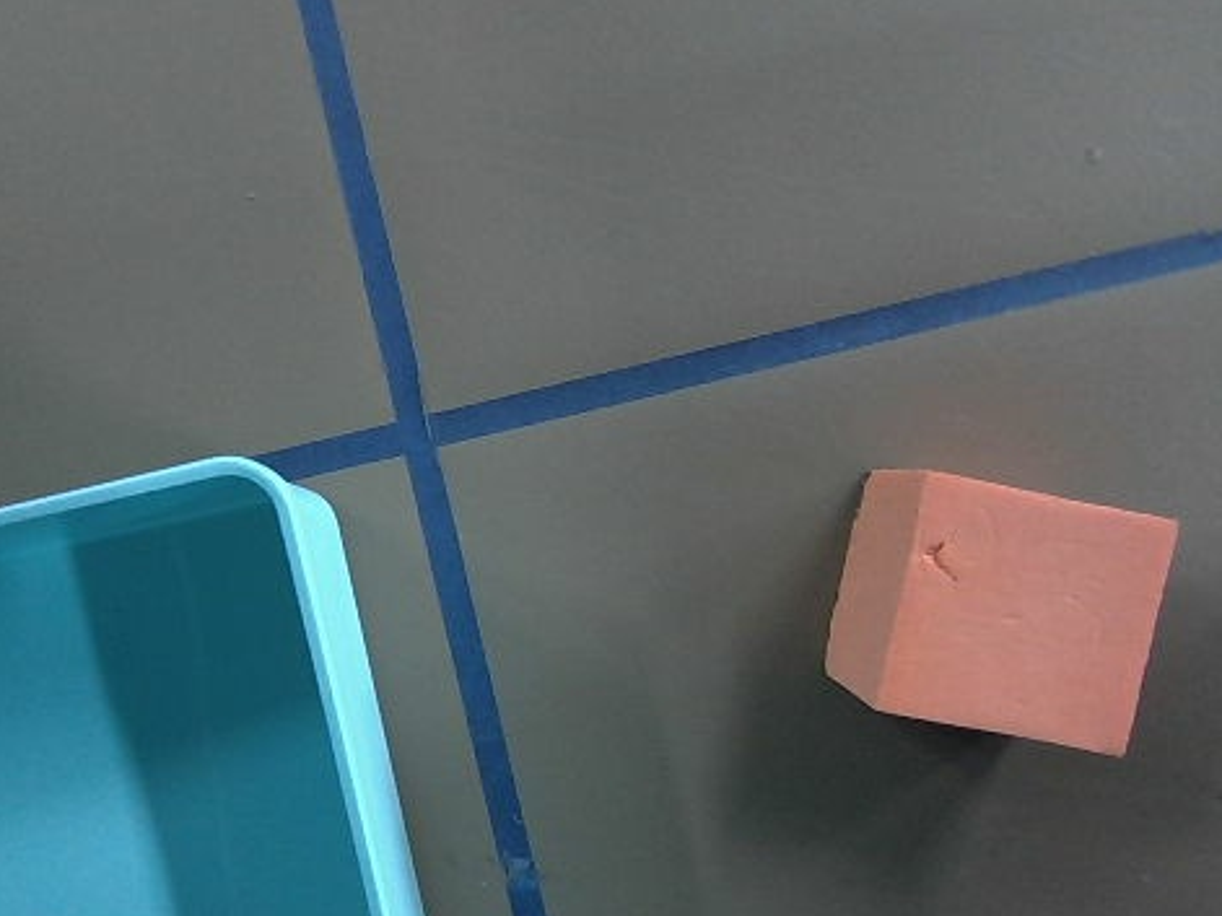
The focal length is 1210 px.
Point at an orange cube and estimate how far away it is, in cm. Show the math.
Position in the image: (997, 605)
Edges: (843, 577), (1151, 640)
Size in pixels = √((1151 − 843)² + (640 − 577)²) = 314 px
Physical size ≈ 7.8 cm
Depth = focal length × physical size / size in pixels = 1210 × 7.8 / 314 = 30.1 cm
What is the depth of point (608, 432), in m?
0.357
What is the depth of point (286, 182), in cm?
35.5
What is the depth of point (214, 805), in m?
0.366
